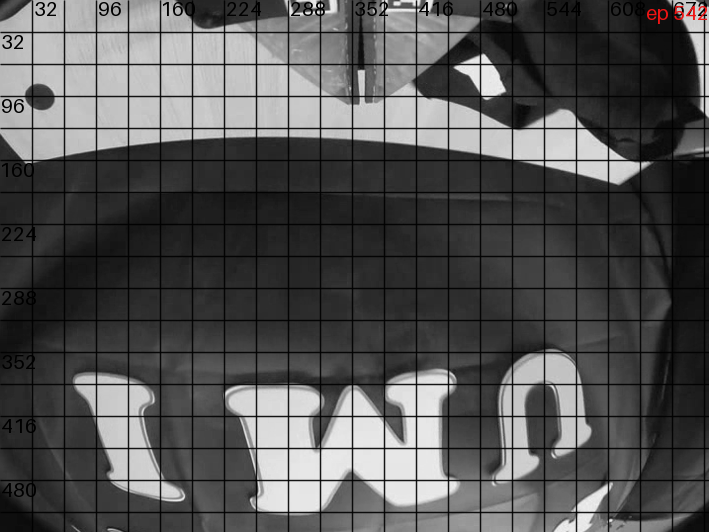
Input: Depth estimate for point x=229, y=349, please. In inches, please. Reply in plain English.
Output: In camera coordinates, point x=229, y=349 has a depth of 17.9 in.
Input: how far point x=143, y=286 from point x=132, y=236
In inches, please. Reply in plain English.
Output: Measured point to point, point x=143, y=286 and point x=132, y=236 are 4.1 in apart.
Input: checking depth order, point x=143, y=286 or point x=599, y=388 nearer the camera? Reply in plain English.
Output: Between point x=599, y=388 and point x=143, y=286, the nearer to the camera turns out to be point x=143, y=286.
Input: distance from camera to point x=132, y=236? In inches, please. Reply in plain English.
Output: The camera is separated from point x=132, y=236 by 18.5 in.
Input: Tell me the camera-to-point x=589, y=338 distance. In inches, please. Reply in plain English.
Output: Seen from the camera, point x=589, y=338 lies at a depth of 21.5 in.
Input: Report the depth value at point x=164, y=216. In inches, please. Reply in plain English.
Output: From the viewpoint of this photo, point x=164, y=216 is 19.4 in away.
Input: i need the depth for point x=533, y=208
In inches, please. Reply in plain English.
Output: In camera coordinates, point x=533, y=208 has a depth of 24.2 in.
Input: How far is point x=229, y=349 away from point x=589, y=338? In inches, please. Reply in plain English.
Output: The 3D distance between point x=229, y=349 and point x=589, y=338 comes to 26.9 in.
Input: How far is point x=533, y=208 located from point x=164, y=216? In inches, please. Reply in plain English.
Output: Point x=533, y=208 and point x=164, y=216 are 28.6 in apart.
